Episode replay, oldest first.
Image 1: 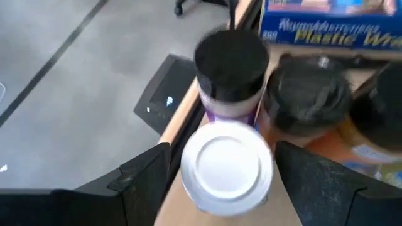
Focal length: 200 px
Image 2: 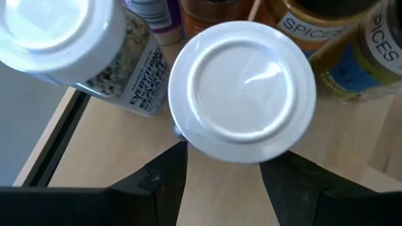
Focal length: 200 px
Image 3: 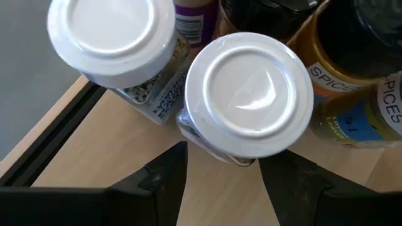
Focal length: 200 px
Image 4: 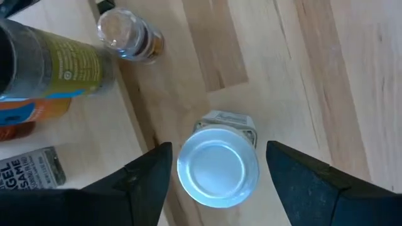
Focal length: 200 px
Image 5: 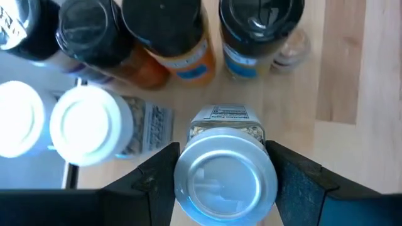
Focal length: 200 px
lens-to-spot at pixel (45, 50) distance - 13.1 cm
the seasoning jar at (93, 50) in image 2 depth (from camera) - 6.4 cm
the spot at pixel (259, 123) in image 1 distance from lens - 15.3 cm
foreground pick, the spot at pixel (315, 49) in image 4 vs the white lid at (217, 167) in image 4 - the white lid at (217, 167) in image 4
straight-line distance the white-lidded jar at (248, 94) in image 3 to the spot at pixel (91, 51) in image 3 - 5.2 cm
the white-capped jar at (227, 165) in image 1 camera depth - 8.5 cm
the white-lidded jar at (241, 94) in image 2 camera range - 5.8 cm
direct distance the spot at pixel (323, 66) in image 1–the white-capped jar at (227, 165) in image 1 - 7.9 cm
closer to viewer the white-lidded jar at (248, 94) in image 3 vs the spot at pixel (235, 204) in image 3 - the white-lidded jar at (248, 94) in image 3
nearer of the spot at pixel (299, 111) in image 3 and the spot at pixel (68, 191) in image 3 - the spot at pixel (68, 191) in image 3
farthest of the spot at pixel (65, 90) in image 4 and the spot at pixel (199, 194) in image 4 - the spot at pixel (65, 90) in image 4
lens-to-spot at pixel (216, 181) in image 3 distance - 16.7 cm
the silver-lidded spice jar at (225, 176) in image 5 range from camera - 8.1 cm
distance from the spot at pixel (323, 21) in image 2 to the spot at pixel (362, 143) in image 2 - 17.9 cm
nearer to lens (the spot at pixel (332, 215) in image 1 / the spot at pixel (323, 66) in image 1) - the spot at pixel (332, 215) in image 1
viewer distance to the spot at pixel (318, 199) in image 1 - 7.2 cm
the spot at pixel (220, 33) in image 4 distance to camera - 20.3 cm
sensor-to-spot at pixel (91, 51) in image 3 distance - 6.4 cm
